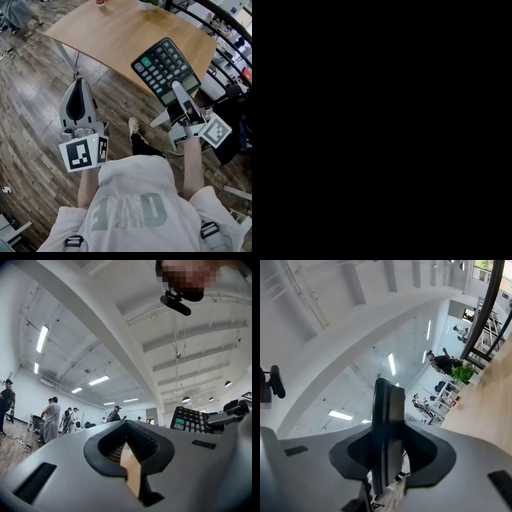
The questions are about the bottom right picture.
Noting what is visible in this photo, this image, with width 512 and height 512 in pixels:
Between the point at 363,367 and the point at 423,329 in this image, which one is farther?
the point at 423,329

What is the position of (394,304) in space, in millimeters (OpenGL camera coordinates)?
(163, 1768, -1481)

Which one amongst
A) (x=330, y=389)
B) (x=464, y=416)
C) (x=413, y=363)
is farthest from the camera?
(x=413, y=363)

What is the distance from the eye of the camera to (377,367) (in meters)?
3.762

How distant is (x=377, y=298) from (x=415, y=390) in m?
5.558

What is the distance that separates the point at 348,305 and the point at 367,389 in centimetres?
307.1

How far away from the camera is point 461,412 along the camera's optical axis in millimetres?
621

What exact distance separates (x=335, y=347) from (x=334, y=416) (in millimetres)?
2071

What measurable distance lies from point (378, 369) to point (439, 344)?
432.7 centimetres

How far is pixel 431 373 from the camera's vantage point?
5.867m

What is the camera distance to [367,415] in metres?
4.996

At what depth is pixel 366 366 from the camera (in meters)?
3.263

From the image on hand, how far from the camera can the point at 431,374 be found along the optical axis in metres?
5.833

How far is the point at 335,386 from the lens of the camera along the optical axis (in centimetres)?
256.6

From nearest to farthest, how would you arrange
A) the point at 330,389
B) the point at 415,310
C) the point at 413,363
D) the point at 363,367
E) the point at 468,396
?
1. the point at 468,396
2. the point at 415,310
3. the point at 330,389
4. the point at 363,367
5. the point at 413,363

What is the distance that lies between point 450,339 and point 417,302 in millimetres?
4136

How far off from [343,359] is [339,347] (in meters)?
0.188

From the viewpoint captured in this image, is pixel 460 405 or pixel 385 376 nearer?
pixel 460 405

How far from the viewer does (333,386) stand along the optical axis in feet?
8.218

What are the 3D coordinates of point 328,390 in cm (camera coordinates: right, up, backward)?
(-170.9, -14.5, -246.5)

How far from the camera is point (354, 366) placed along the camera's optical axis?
104.47 inches

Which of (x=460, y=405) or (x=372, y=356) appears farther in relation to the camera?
(x=372, y=356)

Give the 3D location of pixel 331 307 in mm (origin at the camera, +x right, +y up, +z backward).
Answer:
(-1236, 1661, -1371)
